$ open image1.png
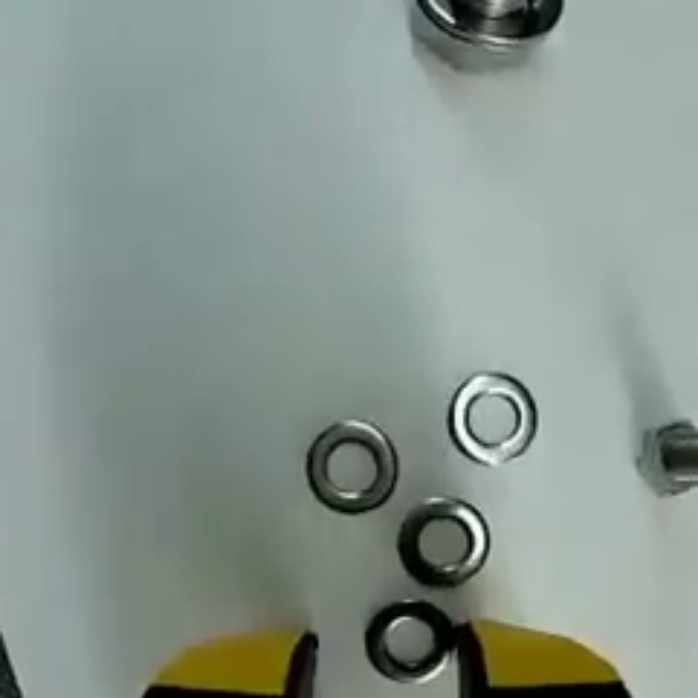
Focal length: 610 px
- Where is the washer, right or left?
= right
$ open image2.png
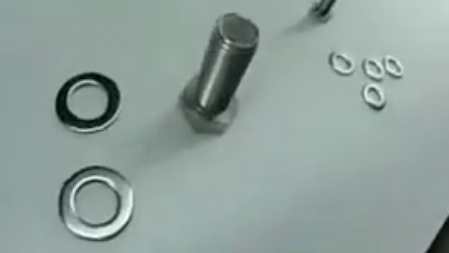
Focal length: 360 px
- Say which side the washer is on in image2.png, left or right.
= left
